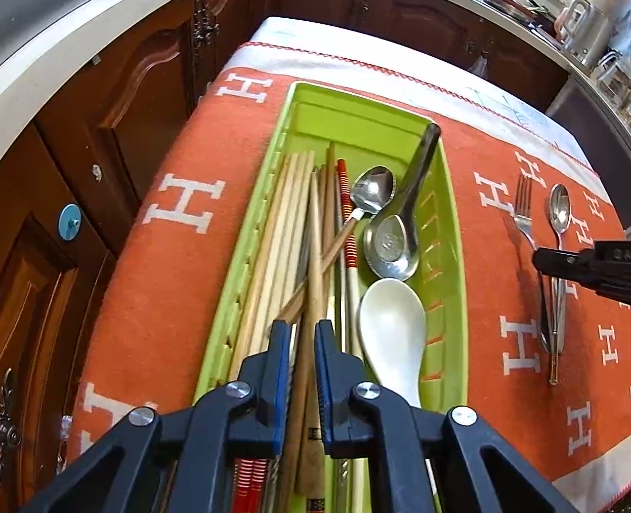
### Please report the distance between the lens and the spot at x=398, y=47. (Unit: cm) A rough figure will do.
41 cm

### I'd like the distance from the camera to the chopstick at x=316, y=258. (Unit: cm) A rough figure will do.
17 cm

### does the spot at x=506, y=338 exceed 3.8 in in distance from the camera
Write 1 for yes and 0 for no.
1

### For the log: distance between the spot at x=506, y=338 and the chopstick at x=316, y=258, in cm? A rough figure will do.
16 cm

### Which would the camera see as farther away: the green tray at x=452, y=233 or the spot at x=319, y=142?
The spot at x=319, y=142

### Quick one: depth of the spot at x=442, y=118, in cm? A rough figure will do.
31 cm

